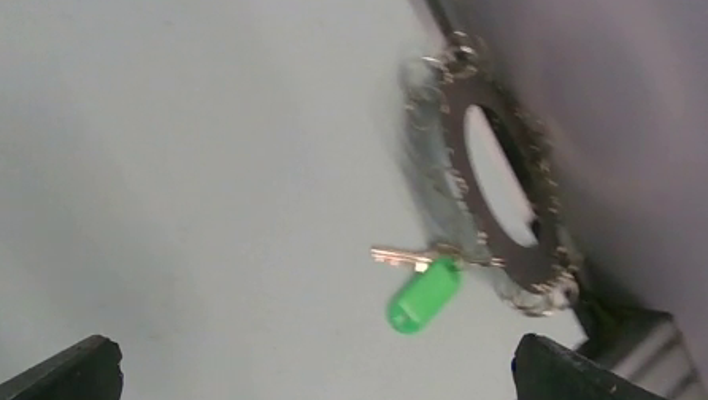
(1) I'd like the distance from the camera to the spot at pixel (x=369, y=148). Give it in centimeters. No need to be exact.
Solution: ~36 cm
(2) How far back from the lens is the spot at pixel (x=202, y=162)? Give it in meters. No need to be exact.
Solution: ~0.32 m
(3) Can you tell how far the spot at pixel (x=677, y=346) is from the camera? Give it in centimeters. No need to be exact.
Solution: ~44 cm
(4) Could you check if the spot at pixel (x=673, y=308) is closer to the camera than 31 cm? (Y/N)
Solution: N
